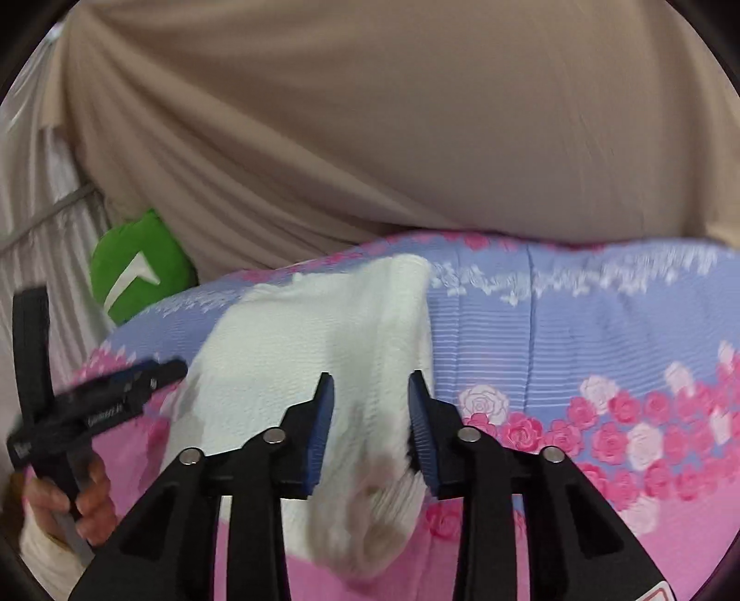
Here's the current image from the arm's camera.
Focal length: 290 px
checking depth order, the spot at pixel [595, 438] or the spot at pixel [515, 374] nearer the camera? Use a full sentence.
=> Of the spot at pixel [595, 438] and the spot at pixel [515, 374], the one in front from the camera's view is the spot at pixel [595, 438].
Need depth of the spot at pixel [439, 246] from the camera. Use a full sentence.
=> From the lens, the spot at pixel [439, 246] is about 34.4 cm away.
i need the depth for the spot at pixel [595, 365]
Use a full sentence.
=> Judging by eye, the spot at pixel [595, 365] is 17.4 cm from the camera.
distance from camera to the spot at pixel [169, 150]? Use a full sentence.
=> From where the picture was taken, the spot at pixel [169, 150] is about 36.0 cm away.
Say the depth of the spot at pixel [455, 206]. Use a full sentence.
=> The camera sees the spot at pixel [455, 206] at a depth of 34.2 cm.
